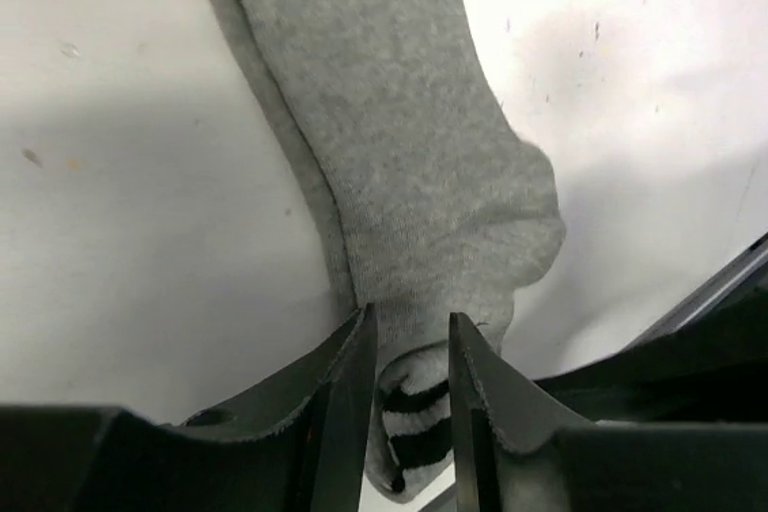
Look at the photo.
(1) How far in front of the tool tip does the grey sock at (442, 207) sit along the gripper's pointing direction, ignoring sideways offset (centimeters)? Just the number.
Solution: 4.7
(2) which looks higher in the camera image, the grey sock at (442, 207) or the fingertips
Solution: the grey sock at (442, 207)
